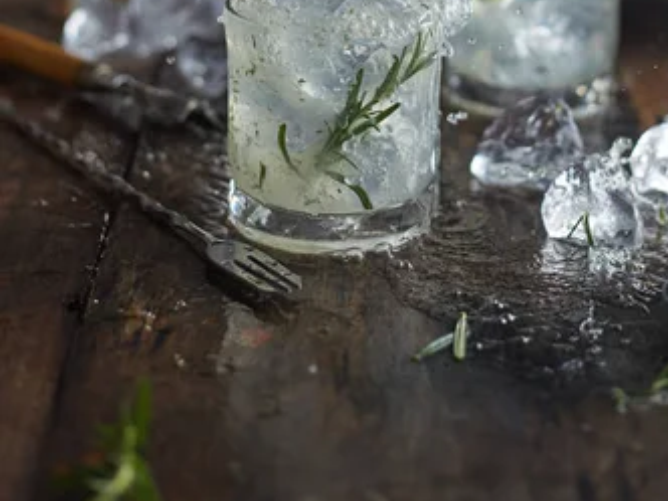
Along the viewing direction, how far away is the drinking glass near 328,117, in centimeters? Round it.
92 cm

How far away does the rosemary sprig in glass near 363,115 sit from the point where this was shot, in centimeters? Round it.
92 cm

